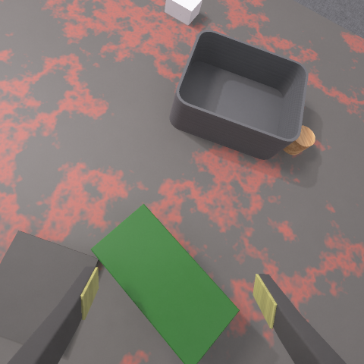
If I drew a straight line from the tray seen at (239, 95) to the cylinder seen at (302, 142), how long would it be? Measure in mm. 90
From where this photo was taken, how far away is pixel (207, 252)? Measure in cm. 21.9
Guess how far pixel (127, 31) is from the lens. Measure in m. 0.285
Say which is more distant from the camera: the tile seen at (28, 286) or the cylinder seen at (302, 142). cylinder
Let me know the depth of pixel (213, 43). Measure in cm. 26.5
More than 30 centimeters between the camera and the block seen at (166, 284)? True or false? false
